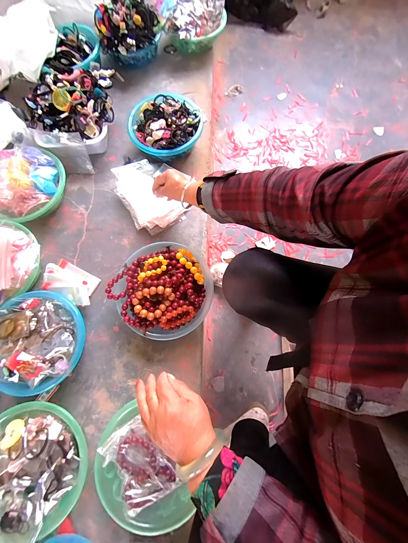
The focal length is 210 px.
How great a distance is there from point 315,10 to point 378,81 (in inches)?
22.89

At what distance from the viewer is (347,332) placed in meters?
0.21

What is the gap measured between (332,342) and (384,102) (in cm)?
139.0

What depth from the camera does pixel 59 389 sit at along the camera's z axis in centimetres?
52.0

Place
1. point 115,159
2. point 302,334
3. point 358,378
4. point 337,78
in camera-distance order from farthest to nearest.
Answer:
point 337,78 > point 115,159 > point 302,334 > point 358,378

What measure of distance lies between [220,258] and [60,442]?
0.66 m

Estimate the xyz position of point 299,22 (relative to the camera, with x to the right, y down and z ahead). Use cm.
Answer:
(52.1, -136.7, 115.2)

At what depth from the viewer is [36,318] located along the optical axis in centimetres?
48.2

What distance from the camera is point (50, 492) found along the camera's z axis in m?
0.42

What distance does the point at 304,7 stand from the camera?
122.8 centimetres

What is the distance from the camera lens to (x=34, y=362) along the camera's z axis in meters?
0.45

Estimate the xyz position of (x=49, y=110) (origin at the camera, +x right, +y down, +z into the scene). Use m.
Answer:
(-0.443, -0.464, 0.604)

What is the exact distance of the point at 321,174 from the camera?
9.78 inches

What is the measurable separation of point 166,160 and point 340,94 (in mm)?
1008

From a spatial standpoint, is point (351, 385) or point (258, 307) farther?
point (258, 307)

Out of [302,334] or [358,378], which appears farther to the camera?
[302,334]

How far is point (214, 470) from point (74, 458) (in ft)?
1.28

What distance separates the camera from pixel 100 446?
1.405ft

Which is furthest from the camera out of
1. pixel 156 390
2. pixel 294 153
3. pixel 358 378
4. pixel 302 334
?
pixel 294 153

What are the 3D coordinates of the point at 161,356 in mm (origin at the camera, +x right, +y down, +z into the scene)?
(-112, 222, 547)

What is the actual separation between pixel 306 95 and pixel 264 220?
112.0 cm

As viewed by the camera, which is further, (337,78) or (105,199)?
(337,78)

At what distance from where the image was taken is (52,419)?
17.78 inches
